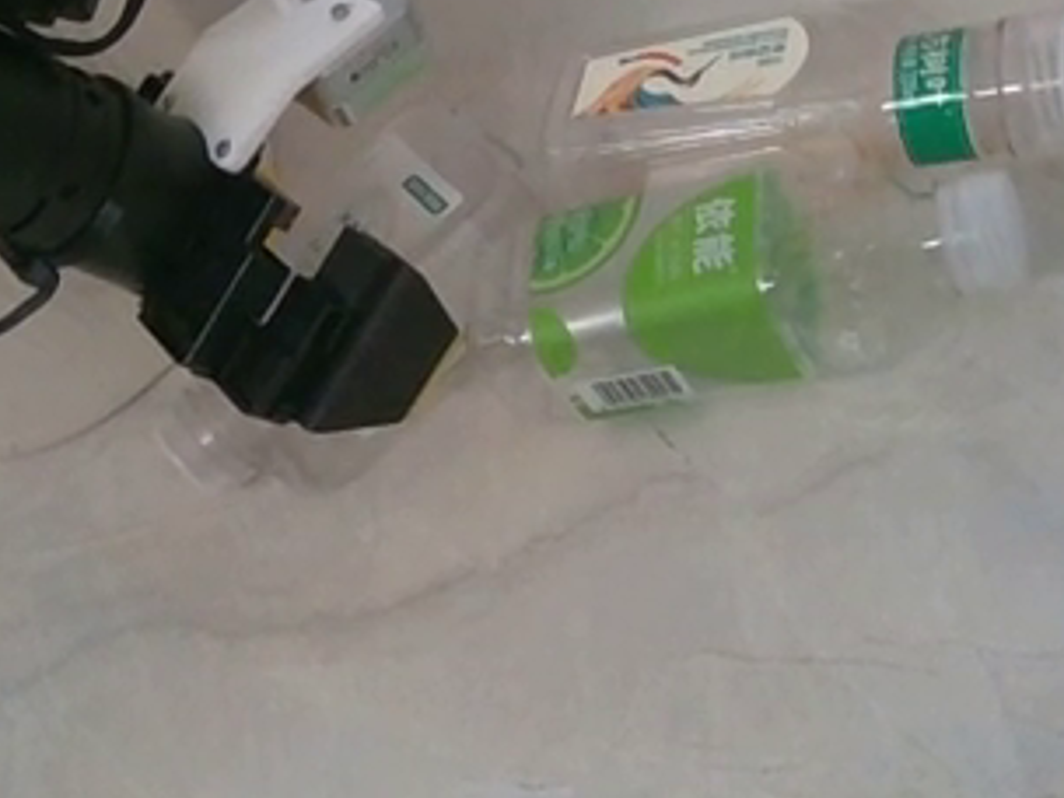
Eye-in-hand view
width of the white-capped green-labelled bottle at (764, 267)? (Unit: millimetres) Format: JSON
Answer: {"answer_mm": 67}
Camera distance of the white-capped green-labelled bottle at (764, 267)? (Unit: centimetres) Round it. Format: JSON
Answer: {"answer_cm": 39}
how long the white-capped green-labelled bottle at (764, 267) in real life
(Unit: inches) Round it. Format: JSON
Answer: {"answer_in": 5}
